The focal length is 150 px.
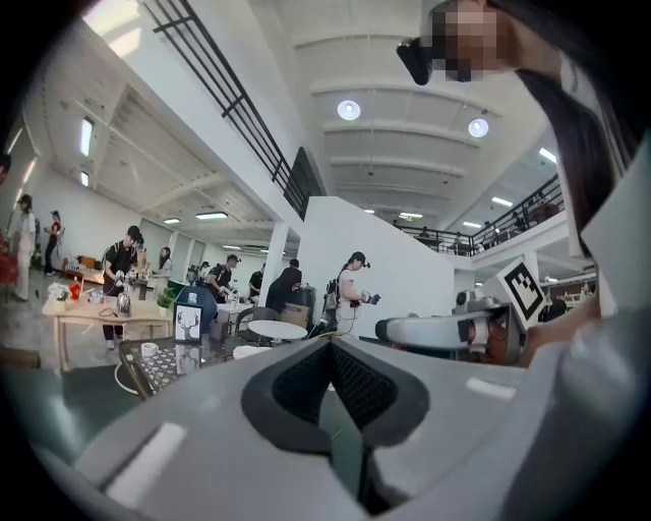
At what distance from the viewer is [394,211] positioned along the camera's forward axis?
6324 millimetres

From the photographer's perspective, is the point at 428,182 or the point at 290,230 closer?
the point at 290,230

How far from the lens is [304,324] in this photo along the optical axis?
101.67 inches

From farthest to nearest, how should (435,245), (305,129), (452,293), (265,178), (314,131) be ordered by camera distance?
(435,245) → (314,131) → (305,129) → (452,293) → (265,178)

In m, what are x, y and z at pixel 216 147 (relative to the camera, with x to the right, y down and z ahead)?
(-1.316, -1.351, 1.326)

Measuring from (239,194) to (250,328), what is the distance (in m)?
2.805

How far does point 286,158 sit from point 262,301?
10.417 ft

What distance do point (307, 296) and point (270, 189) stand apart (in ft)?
6.943

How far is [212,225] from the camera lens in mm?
4227

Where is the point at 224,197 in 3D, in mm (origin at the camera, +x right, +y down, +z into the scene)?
(-2251, -1379, 2846)

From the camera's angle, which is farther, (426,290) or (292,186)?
(292,186)

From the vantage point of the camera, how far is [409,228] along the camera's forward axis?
4.539 meters

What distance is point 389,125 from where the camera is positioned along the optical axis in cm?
322.4

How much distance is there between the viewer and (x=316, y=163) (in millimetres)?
4191

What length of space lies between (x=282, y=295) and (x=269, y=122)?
325.5 centimetres

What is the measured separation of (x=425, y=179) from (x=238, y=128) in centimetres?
581.7

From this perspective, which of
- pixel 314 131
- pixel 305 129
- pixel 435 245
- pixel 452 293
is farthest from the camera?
pixel 435 245

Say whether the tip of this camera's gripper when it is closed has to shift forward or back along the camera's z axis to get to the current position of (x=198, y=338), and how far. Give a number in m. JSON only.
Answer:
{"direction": "forward", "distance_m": 0.481}

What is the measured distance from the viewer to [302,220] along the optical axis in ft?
13.144

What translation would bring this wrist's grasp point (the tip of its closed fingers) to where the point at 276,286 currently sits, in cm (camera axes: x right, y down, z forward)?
(-87.9, 38.3, 240.6)

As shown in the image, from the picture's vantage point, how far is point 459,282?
3.845 m

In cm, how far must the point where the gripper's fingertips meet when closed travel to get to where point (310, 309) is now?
293.9

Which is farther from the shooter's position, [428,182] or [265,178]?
[428,182]

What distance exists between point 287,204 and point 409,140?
13.234ft

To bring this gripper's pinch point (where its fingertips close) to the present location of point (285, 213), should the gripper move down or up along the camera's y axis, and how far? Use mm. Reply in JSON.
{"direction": "up", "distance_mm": 1062}

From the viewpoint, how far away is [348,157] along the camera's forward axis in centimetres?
466.5

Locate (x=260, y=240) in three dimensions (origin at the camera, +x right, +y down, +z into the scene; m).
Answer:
(-2.436, -0.743, 5.338)
